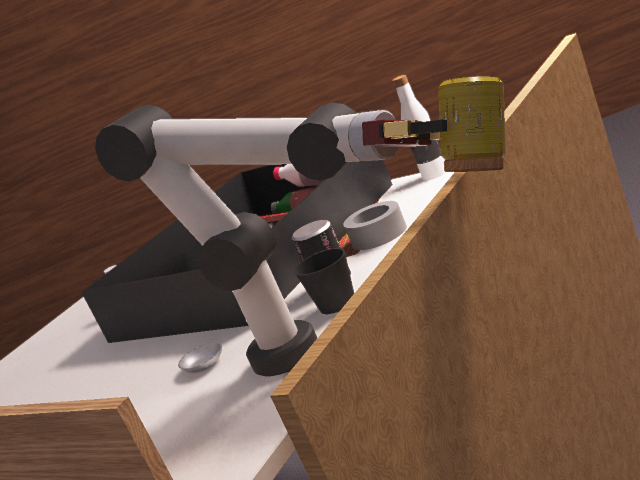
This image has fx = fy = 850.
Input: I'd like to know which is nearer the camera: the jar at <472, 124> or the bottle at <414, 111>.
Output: The jar.
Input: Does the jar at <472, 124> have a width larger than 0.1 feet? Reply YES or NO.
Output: YES.
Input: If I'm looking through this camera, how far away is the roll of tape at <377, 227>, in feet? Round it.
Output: Roughly 5 feet.
